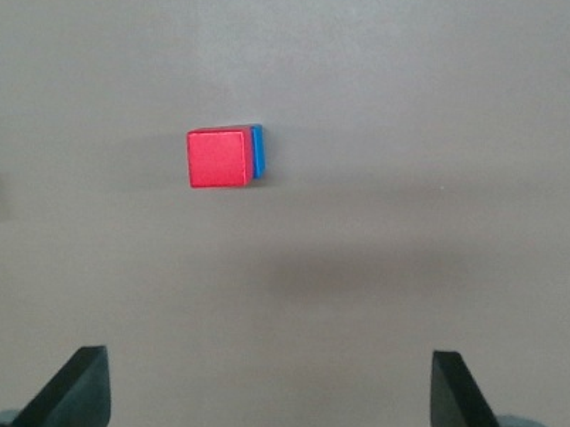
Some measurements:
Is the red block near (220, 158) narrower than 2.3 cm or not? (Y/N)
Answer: N
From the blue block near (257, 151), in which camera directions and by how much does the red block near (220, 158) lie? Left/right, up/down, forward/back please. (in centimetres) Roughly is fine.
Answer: 3 cm left, 1 cm down and 5 cm back
